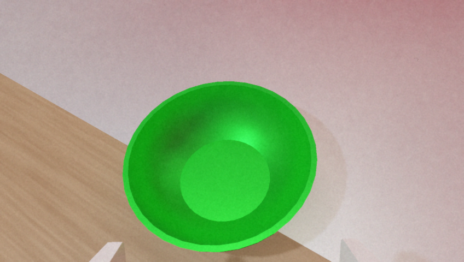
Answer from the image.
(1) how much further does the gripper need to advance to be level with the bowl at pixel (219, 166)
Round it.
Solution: About 9 centimeters along the axis.
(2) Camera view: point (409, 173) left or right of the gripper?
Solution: Right, as far as I can tell.
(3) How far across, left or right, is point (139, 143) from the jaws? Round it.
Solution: It comes to 5 centimeters to the left.
